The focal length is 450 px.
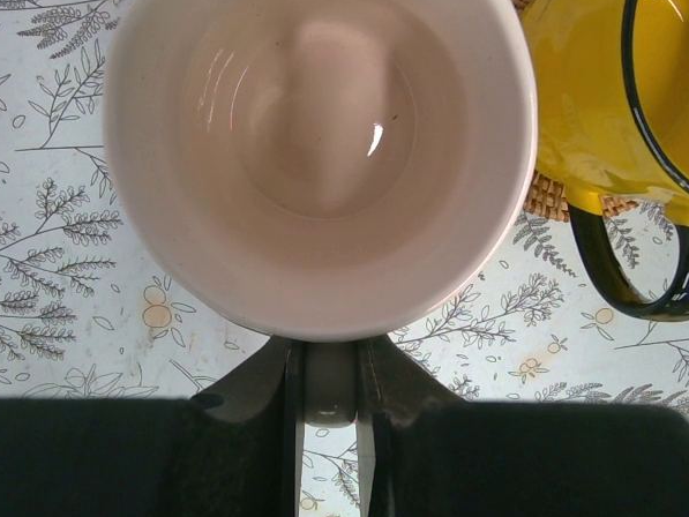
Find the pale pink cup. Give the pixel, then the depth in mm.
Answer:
[316, 149], 124 mm

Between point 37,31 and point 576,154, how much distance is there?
0.658 feet

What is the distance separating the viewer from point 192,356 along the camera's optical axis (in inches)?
8.04

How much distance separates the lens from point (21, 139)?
0.180m

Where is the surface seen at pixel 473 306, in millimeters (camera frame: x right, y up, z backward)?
(59, -22, -206)

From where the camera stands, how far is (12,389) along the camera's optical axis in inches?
8.00

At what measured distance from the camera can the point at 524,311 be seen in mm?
208

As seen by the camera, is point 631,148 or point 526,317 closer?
point 631,148

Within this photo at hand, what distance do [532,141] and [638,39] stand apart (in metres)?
0.127

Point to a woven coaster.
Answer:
[547,197]

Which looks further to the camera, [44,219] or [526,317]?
[526,317]

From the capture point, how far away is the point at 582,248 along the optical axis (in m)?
0.162

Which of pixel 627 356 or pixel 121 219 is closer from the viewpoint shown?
pixel 121 219

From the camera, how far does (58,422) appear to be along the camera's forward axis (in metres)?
0.032

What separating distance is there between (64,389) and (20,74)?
0.137m

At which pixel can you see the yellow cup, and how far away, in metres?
(616, 80), 0.101 metres

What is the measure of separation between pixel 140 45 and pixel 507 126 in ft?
0.245

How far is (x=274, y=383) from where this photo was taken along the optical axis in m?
0.083

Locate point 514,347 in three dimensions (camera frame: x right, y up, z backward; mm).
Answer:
(80, -42, -212)

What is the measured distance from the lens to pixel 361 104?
121 millimetres
